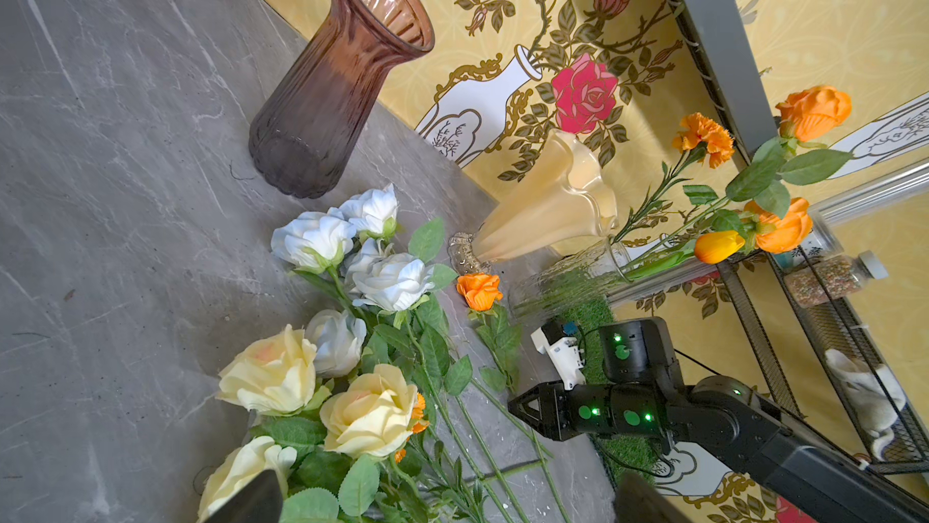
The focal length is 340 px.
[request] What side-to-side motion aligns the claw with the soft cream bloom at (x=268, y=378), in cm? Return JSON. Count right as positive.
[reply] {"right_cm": -12.3}
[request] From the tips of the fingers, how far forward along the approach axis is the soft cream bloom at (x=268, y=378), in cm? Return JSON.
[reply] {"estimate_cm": 12.8}
